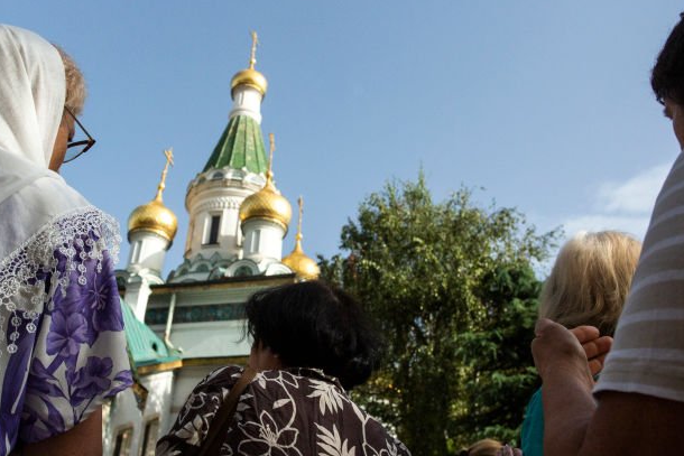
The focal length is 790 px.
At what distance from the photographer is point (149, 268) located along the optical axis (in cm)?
2815

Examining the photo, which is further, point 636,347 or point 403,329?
point 403,329

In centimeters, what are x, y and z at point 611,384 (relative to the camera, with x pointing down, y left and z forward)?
(21, -36, 110)

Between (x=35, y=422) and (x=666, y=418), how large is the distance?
1222 millimetres

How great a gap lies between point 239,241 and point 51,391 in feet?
95.9

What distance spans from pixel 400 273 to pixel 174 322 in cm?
1043

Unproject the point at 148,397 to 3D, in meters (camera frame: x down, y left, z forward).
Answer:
(4.79, 5.47, 22.01)

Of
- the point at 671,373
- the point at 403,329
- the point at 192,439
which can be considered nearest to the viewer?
the point at 671,373

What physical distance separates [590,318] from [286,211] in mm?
27066

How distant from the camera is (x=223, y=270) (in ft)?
90.8

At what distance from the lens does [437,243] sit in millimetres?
19702

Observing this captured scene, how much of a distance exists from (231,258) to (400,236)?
10.6 meters

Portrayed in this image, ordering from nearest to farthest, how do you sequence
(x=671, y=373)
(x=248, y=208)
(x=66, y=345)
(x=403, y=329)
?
(x=671, y=373)
(x=66, y=345)
(x=403, y=329)
(x=248, y=208)

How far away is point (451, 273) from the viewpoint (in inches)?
753

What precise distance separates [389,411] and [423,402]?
92cm

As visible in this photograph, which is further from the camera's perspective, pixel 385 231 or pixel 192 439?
pixel 385 231

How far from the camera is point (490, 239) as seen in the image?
20.3 meters

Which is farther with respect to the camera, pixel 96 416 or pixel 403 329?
pixel 403 329

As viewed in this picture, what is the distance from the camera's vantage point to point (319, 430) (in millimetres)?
2127

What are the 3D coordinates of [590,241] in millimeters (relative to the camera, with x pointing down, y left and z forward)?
(38, -688, 2292)

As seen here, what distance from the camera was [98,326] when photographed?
1756mm

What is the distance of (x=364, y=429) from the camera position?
2286 millimetres

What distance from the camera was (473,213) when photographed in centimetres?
2044
